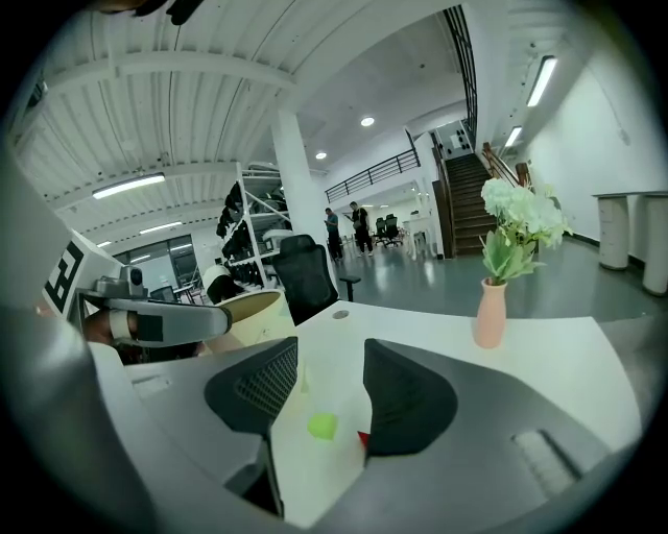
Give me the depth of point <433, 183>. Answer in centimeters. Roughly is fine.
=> 204cm
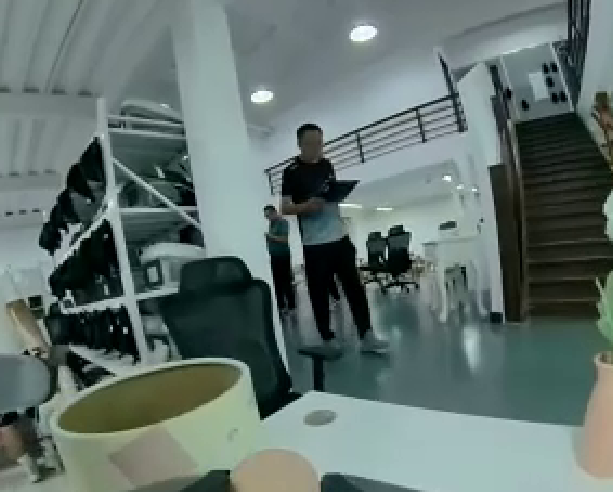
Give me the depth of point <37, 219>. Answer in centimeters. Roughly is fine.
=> 460cm
